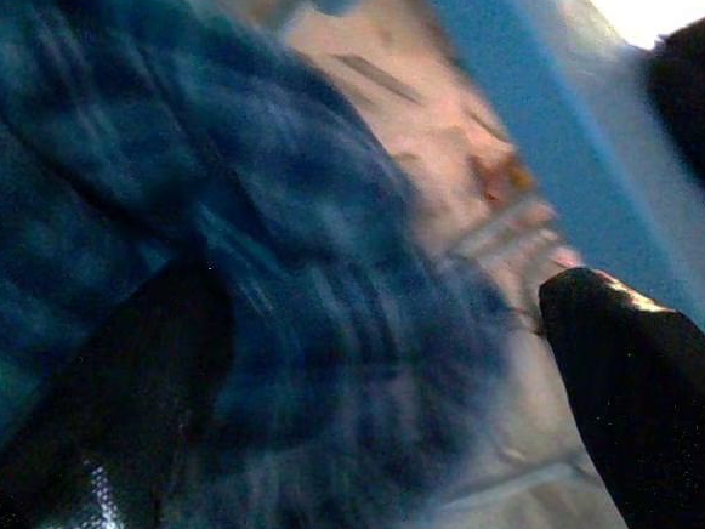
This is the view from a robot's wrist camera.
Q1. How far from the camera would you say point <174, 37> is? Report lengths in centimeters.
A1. about 9.8 centimeters

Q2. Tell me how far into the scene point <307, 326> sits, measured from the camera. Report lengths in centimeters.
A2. about 9.3 centimeters

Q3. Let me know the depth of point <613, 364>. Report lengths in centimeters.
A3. about 7.5 centimeters

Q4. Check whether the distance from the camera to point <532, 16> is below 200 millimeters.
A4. no

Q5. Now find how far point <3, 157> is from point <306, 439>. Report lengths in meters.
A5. about 0.075 meters

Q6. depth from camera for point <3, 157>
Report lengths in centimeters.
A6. about 8.5 centimeters

